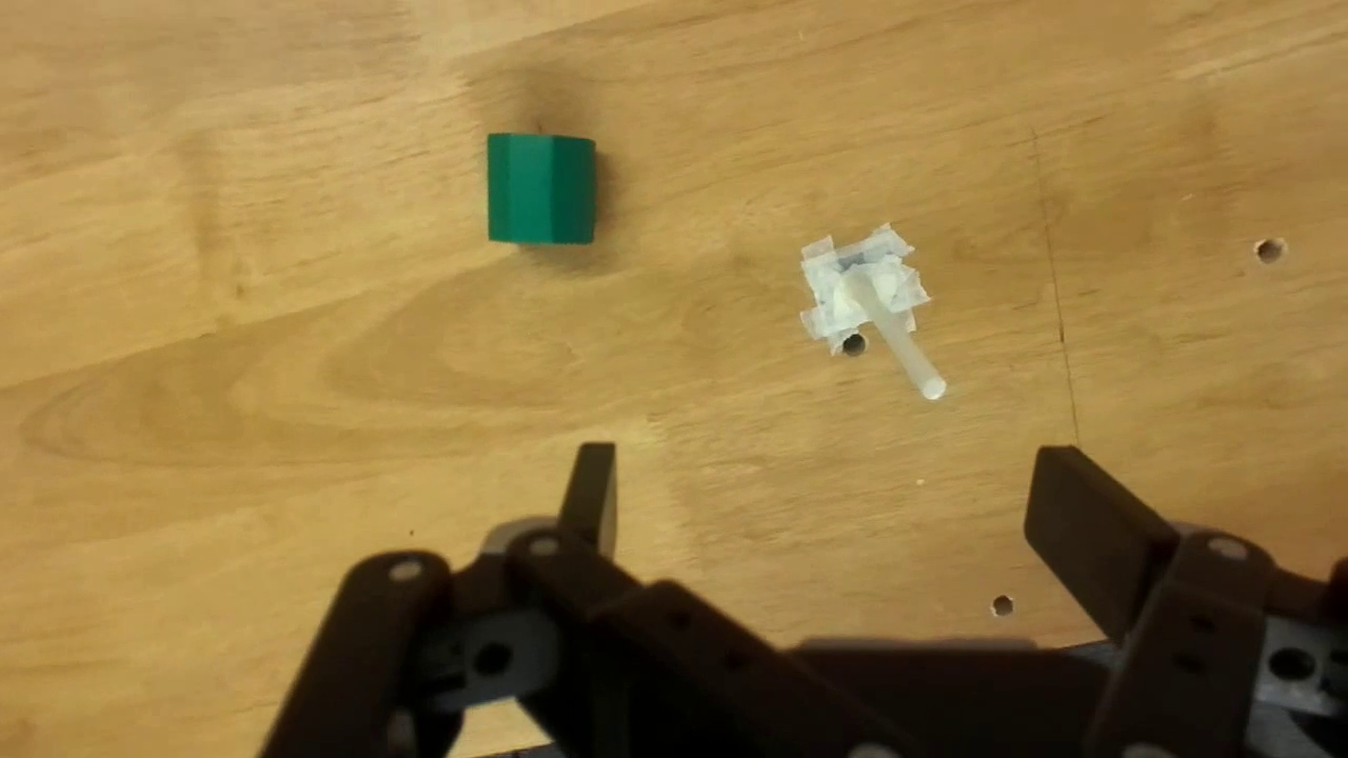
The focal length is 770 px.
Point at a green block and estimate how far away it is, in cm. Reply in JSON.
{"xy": [540, 164], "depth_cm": 26.6}
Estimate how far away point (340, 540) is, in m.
0.34
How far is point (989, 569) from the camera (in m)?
0.33
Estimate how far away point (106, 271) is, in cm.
32.1
